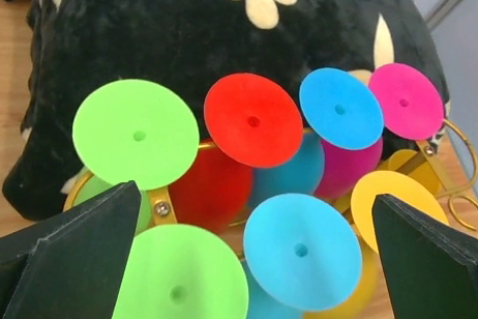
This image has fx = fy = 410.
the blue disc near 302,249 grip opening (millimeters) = 75
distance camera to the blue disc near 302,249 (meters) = 0.25
